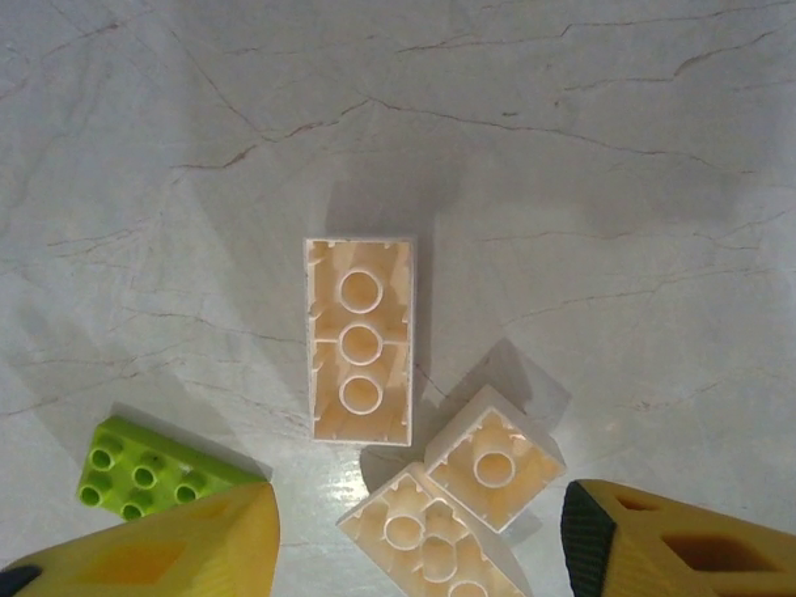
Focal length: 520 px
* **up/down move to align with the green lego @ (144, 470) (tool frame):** down 6 cm
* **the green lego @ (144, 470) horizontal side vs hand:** left
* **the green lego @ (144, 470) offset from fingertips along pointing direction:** 7 cm
